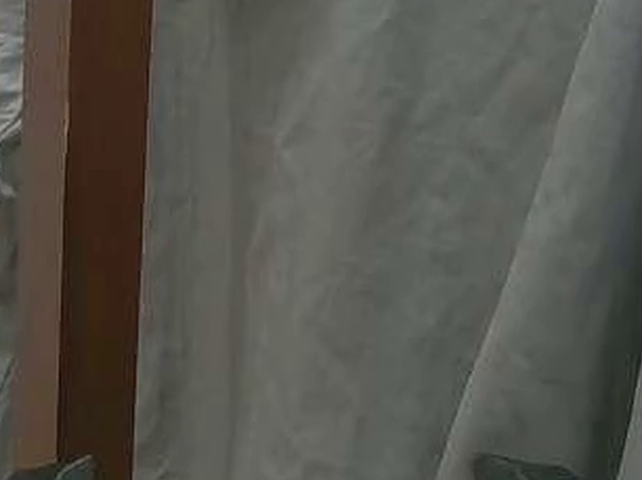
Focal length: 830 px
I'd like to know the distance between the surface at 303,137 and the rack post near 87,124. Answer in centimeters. 8.0
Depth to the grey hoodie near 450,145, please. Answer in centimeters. 26.2
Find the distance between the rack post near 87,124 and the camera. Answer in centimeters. 29.8
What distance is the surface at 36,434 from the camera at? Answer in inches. 12.3
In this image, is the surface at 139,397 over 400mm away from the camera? No
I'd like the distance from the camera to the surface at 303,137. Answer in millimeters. 288
